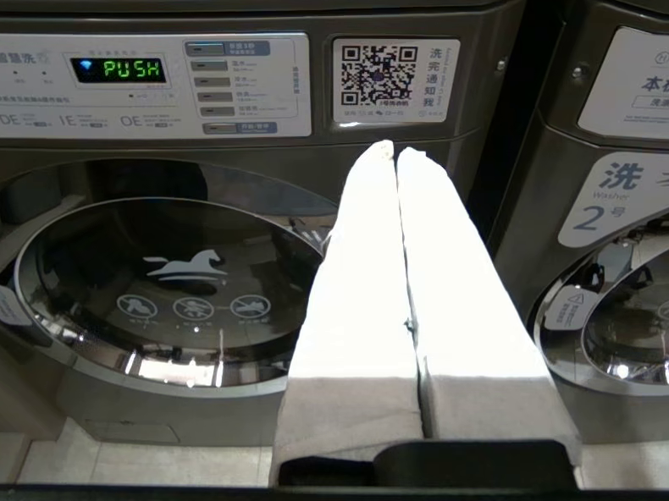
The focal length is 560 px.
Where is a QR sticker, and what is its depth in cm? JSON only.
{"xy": [395, 79], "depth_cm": 46.6}
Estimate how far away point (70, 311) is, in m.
0.761
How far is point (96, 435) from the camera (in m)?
1.130
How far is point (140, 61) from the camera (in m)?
0.434
